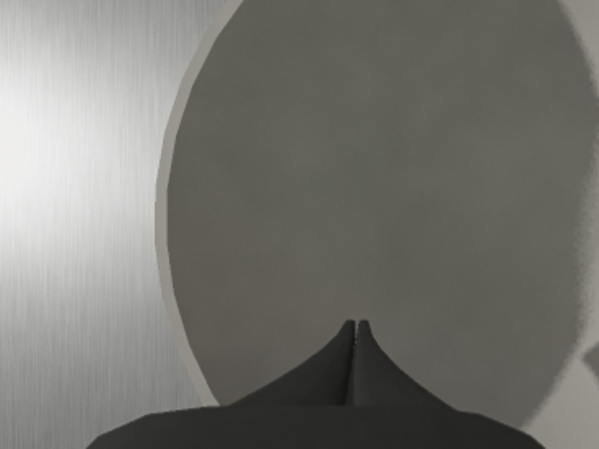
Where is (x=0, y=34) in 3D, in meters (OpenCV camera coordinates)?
(-0.099, -0.065, 0.206)

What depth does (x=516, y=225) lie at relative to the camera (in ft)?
0.43

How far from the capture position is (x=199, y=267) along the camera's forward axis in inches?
5.08

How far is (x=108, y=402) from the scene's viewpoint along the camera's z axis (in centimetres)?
19.0

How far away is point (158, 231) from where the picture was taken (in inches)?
4.93

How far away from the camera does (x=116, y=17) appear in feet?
0.61

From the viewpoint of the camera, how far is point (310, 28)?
12.6 cm

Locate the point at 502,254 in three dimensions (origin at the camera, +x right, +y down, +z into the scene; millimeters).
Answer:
(52, 8, 132)

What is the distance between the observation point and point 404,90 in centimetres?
13.8

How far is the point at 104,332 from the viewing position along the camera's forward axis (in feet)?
0.62

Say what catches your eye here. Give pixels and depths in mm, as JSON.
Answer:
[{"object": "bowl", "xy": [542, 170], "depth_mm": 127}]
